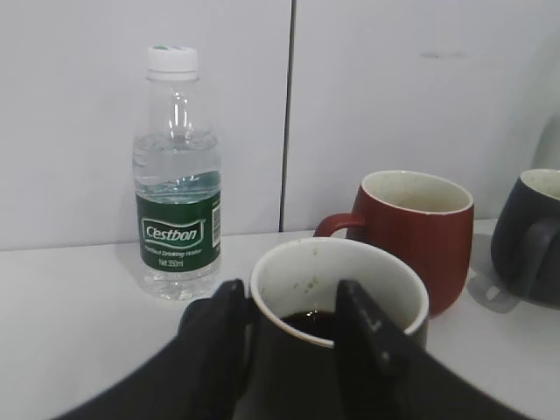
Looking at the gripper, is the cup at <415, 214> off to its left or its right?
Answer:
right
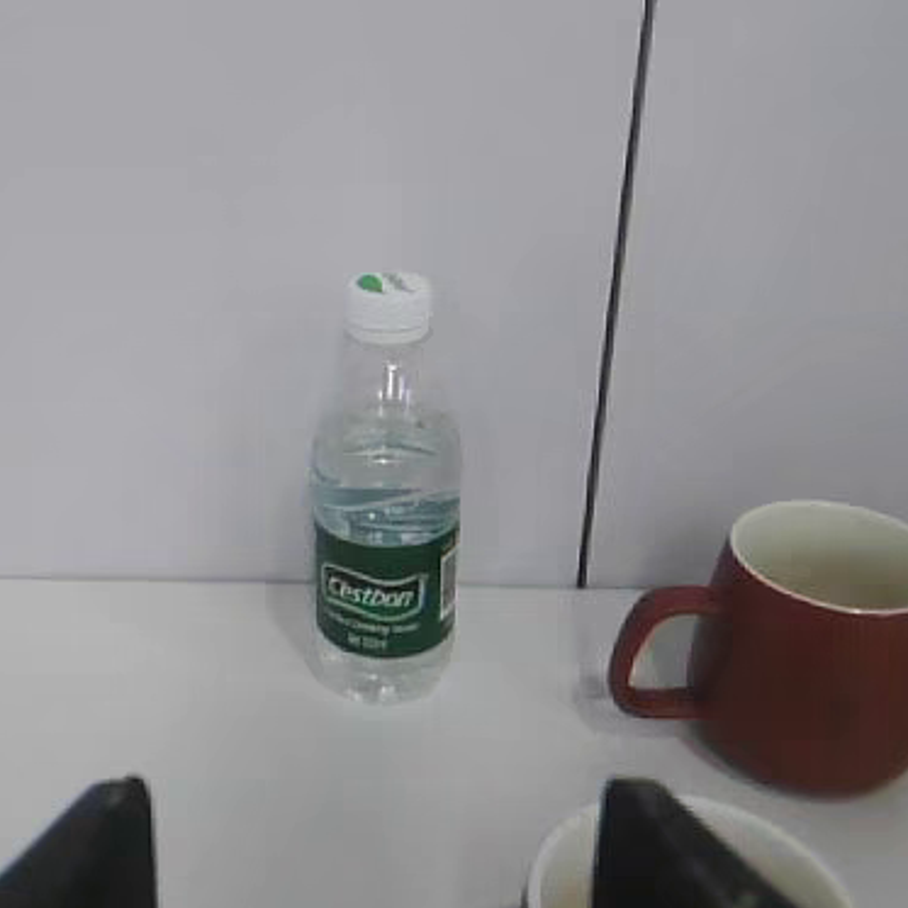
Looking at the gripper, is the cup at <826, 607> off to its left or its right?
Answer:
right
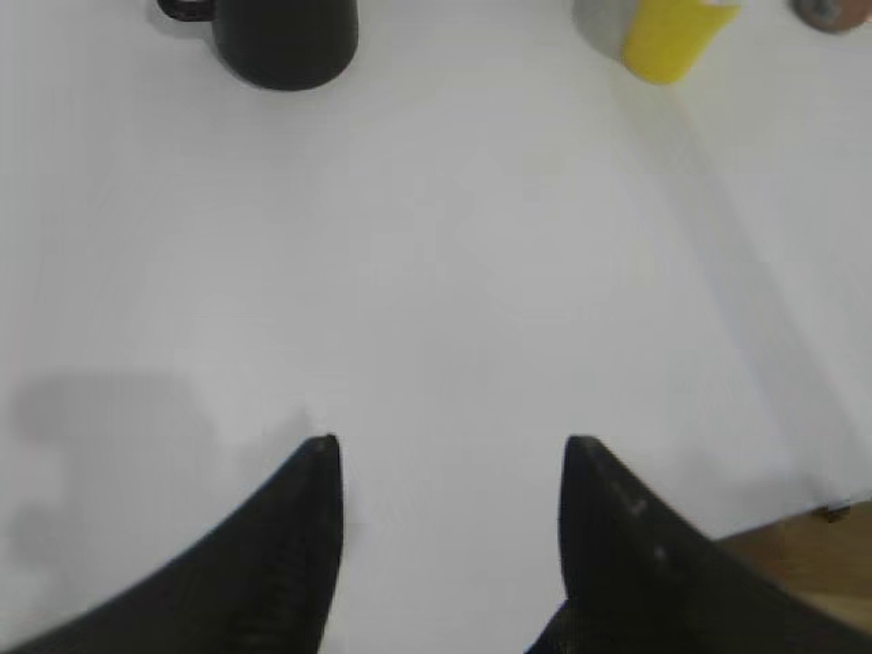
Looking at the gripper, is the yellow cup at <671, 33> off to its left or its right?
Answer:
right
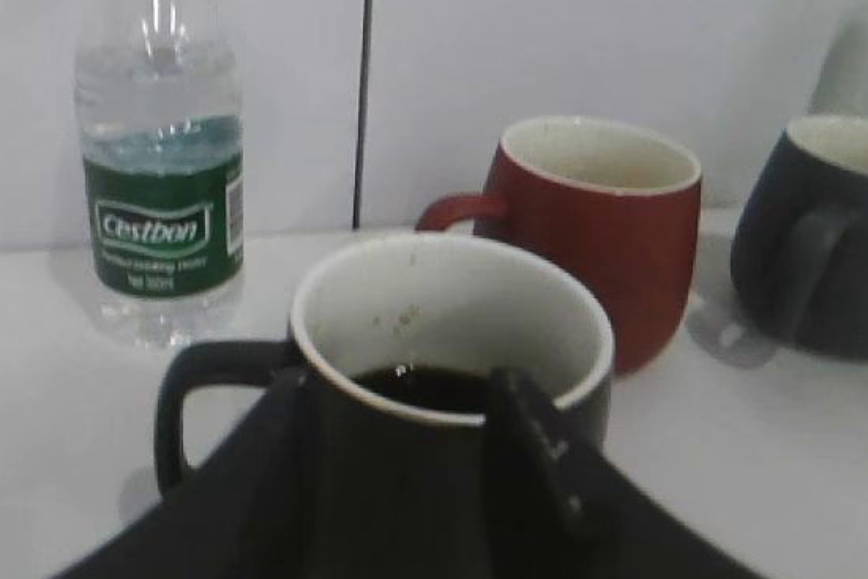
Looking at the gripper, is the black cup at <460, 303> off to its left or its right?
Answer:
right
